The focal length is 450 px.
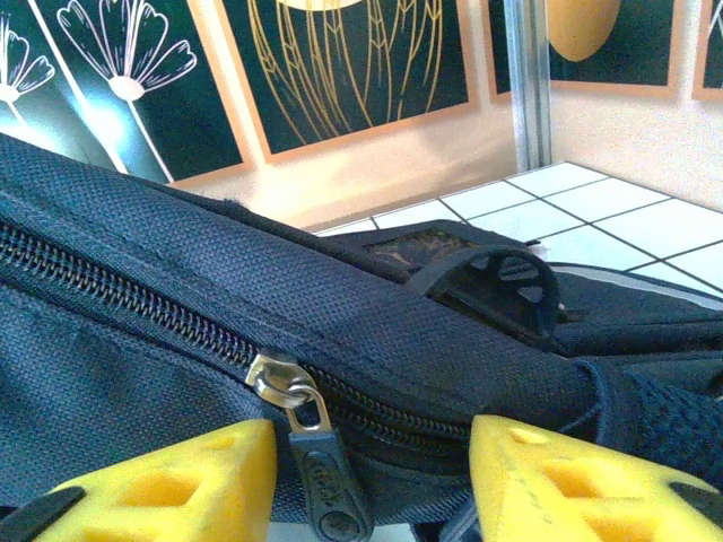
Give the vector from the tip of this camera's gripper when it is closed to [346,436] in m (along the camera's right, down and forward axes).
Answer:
(-0.005, 0.000, 0.003)

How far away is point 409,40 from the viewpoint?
2.039 ft

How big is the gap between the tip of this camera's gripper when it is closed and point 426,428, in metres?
0.012

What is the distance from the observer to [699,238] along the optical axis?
392mm

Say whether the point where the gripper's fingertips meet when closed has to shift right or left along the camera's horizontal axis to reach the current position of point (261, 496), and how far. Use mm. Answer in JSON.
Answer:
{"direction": "left", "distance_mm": 21}

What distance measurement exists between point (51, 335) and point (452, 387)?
0.287 feet

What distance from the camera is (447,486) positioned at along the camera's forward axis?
0.323 feet

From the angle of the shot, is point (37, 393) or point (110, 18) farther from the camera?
point (110, 18)

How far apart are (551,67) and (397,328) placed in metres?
0.659

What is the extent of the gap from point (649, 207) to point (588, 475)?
0.490 metres

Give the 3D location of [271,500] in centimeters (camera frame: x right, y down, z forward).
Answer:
(-1.8, 4.6, 9.0)

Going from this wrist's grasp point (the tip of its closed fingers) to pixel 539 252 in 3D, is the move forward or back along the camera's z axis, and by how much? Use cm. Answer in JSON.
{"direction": "forward", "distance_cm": 34.7}

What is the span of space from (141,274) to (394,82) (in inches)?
24.44

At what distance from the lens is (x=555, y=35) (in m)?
0.593

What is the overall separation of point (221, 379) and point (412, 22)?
0.645 meters

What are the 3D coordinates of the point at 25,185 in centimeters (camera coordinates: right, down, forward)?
(-7.3, -1.9, 9.6)

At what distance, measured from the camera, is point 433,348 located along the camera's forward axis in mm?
98

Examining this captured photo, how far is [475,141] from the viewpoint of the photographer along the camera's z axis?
69.5 centimetres

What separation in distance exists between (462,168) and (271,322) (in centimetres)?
66.6

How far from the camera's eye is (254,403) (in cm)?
9.5

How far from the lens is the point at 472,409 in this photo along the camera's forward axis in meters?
0.095

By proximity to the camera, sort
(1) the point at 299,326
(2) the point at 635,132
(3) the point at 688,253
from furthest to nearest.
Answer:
(2) the point at 635,132 > (3) the point at 688,253 > (1) the point at 299,326

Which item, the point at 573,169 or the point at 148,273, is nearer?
the point at 148,273

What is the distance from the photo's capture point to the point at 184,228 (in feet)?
0.323

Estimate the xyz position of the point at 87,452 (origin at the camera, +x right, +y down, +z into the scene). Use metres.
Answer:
(-0.061, 0.039, 0.098)

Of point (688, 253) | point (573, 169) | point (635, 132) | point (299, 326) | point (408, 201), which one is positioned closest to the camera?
point (299, 326)

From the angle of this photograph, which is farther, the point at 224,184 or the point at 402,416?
the point at 224,184
